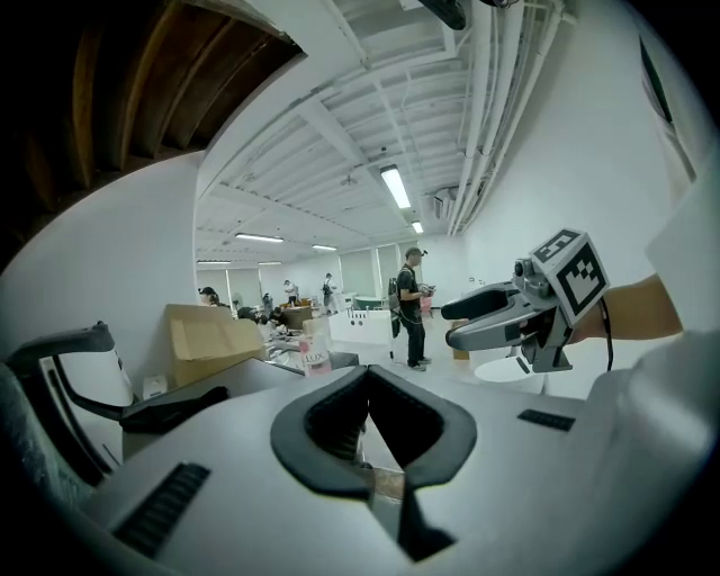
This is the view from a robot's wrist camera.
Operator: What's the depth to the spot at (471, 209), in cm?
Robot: approx. 298.6cm
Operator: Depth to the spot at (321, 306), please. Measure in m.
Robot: approx. 5.181m
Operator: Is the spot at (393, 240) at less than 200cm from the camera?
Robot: no
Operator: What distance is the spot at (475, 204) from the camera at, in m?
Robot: approx. 2.669m
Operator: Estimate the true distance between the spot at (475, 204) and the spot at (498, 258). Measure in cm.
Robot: approx. 122.2cm
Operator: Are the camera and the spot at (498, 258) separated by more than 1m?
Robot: yes
